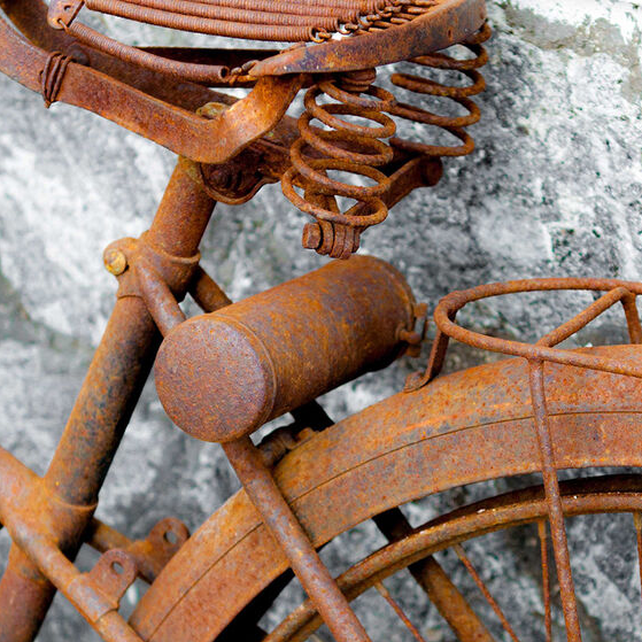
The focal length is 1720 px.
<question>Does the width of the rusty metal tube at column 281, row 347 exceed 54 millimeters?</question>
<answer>Yep</answer>
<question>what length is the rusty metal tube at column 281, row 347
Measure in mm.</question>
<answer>About 155 millimeters</answer>
